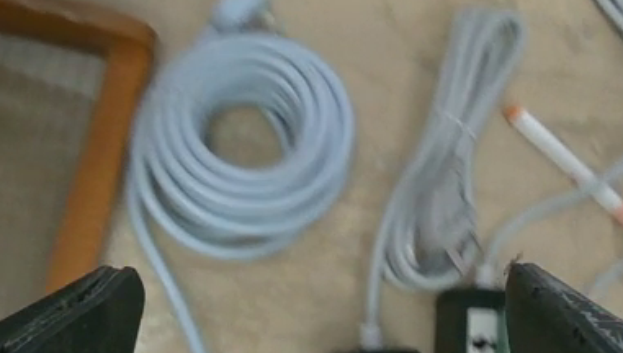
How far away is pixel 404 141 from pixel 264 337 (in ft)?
0.457

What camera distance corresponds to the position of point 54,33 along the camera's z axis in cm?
37.1

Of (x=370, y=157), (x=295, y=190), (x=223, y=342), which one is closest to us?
(x=295, y=190)

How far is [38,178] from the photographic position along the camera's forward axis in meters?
0.369

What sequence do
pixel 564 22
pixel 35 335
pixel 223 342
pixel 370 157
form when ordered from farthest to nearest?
pixel 564 22 > pixel 370 157 > pixel 223 342 > pixel 35 335

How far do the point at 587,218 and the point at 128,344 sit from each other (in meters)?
0.359

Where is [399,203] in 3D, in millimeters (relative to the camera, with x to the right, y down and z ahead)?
(49, 15, 388)

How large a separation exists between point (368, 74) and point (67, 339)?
12.98 inches

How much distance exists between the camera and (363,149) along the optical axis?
0.411 m

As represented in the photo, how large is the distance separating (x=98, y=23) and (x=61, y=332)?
27.3 centimetres

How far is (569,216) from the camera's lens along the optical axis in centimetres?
43.0

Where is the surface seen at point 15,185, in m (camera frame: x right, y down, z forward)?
(-0.149, 0.004, 0.366)

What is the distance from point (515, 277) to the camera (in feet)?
0.464

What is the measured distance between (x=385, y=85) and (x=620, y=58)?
0.173m

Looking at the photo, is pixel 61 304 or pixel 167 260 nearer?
pixel 61 304

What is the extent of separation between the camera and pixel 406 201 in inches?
15.24

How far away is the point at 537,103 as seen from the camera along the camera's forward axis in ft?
1.452

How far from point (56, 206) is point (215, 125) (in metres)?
0.092

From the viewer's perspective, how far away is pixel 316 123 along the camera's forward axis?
0.356m

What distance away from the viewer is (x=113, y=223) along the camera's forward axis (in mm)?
373

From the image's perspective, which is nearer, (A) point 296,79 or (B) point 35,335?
(B) point 35,335

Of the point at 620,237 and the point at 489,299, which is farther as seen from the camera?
the point at 620,237

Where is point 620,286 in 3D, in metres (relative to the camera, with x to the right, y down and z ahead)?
(0.193, 0.069, 0.428)
